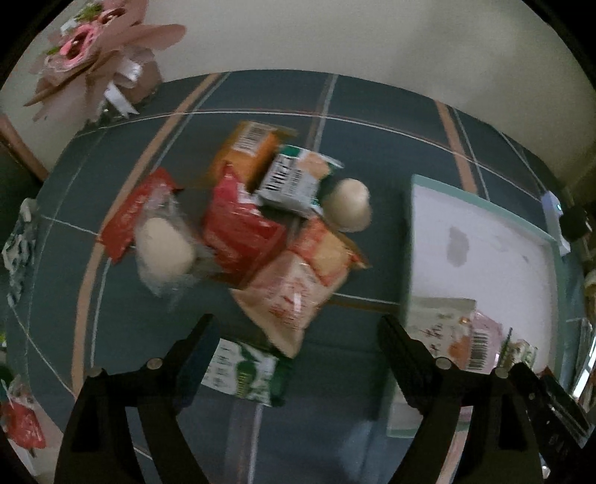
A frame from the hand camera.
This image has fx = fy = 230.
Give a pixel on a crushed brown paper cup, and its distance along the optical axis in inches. can't see any crushed brown paper cup
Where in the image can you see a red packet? (238, 231)
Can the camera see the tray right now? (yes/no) yes
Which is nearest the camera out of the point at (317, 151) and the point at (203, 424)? point at (203, 424)
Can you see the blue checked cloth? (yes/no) yes
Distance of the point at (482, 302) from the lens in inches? 6.9
